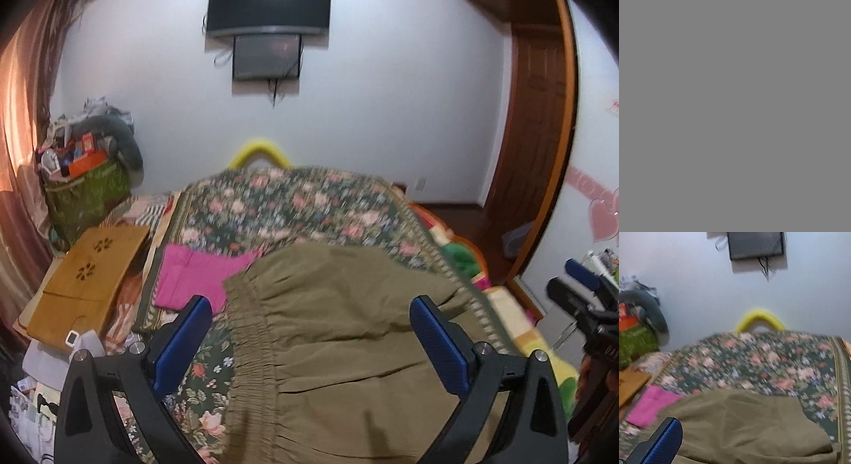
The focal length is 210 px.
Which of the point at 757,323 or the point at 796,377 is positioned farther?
the point at 757,323

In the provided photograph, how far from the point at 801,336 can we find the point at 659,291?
1459mm

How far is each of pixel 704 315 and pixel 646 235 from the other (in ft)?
3.24

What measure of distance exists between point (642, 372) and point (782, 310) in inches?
42.69

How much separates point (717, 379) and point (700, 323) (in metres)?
1.11

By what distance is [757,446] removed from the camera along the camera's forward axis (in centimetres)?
33.1

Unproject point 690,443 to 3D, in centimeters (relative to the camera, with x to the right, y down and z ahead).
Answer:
(-9.0, 17.6, 35.9)

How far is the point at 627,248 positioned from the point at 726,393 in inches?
79.07

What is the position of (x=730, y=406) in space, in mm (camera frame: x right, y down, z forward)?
(-12, 123, 433)

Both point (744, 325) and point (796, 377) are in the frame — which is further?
point (744, 325)

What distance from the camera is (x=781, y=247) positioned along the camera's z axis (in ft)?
4.34

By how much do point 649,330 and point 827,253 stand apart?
1.62m

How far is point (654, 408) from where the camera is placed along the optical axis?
2.059 feet

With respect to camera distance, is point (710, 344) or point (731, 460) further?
point (710, 344)

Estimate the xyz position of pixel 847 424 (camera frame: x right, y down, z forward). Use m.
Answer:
(0.223, 0.153, 0.356)

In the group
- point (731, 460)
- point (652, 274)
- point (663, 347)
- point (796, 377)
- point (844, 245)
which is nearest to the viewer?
point (731, 460)

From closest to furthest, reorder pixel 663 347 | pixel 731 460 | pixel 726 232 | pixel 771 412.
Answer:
1. pixel 731 460
2. pixel 771 412
3. pixel 726 232
4. pixel 663 347

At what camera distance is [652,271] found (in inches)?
69.15

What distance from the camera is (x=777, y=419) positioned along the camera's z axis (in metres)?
0.44

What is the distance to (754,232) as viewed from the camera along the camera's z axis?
1335mm

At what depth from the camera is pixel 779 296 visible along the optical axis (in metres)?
1.53

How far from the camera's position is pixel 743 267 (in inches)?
60.42

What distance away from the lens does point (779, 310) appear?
1574mm
